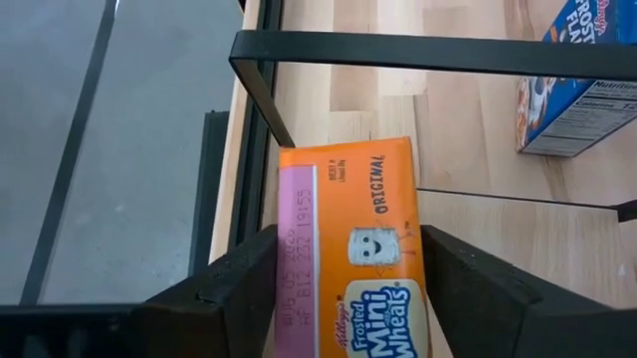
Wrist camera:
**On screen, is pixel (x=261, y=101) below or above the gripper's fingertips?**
Above

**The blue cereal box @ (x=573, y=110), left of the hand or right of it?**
Right

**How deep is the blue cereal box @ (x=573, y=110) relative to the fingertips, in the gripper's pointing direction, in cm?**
9.8 centimetres

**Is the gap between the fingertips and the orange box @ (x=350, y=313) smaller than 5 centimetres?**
Yes

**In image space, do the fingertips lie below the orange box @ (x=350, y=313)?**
No

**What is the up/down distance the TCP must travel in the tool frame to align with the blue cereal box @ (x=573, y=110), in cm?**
Up by 3.0 centimetres

